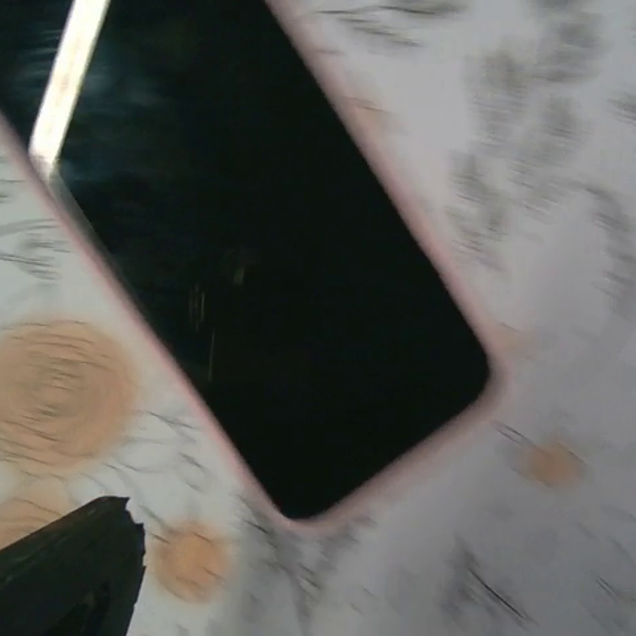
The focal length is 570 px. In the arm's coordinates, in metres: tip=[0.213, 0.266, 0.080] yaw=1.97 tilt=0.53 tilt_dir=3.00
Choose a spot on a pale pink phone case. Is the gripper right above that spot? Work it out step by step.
Pale pink phone case: at (416, 460)
Spot straight below the gripper: (347, 446)
Error right in the image ≈ 0.020 m
Error up in the image ≈ -0.005 m
Image right, in the arm's axes = (cos(yaw), sin(yaw)) = (cos(1.97), sin(1.97)) = (-0.389, 0.921)
Image up, in the arm's axes = (-sin(yaw), cos(yaw)) = (-0.921, -0.389)
Move = error right · image right + error up · image up = 0.020 · (-0.389, 0.921) + (-0.005) · (-0.921, -0.389) = (-0.003, 0.020) m
New position = tip + move = (0.213, 0.266) + (-0.003, 0.020) = (0.210, 0.286) m
Distance to move = √((-0.003)² + 0.020²) = 0.02022 m
Lined up (within 0.02 m)? 0.02022 ≥ 0.02, so no
